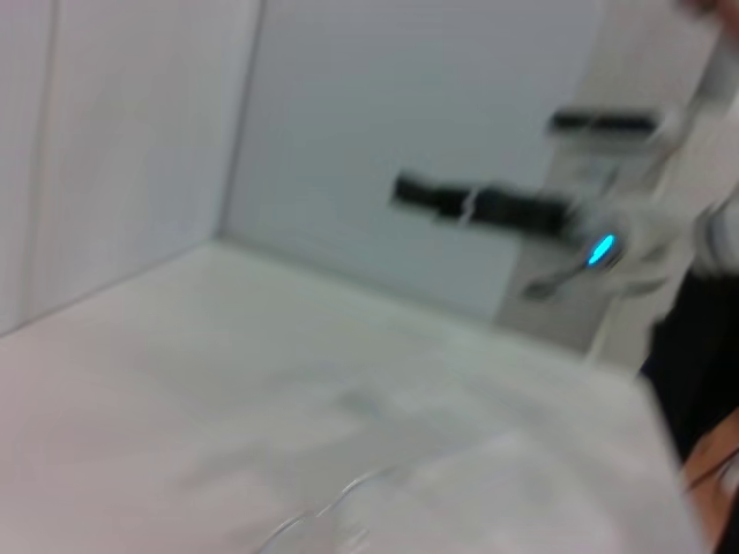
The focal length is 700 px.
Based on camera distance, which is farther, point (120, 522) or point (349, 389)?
point (349, 389)

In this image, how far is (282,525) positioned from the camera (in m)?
0.47

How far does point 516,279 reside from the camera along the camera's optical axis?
910 mm

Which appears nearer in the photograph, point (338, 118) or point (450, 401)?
point (450, 401)

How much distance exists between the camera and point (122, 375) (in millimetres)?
595

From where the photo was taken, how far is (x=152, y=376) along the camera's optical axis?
0.61 metres

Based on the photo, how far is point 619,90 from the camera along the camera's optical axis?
1.73 meters

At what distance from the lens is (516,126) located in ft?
2.77

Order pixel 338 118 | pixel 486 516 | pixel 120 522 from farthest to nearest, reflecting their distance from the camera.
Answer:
1. pixel 338 118
2. pixel 486 516
3. pixel 120 522

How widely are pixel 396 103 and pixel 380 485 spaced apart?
489 mm

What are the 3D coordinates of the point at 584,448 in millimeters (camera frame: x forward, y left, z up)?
(698, -219, -166)

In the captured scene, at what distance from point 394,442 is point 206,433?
0.530 feet

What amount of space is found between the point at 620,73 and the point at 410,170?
1.08 metres

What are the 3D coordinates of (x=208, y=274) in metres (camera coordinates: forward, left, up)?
(0.866, 0.189, 0.007)

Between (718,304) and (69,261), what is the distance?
987mm

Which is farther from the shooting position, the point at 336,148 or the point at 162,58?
the point at 336,148

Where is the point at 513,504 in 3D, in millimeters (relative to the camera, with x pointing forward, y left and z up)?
(567, -121, -180)

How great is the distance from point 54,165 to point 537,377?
1.857 ft

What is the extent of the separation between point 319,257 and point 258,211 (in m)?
0.10

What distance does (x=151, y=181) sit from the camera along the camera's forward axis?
2.436ft

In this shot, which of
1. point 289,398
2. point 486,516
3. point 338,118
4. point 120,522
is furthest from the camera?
point 338,118

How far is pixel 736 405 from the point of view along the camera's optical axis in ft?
3.95

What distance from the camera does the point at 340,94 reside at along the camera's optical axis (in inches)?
34.06
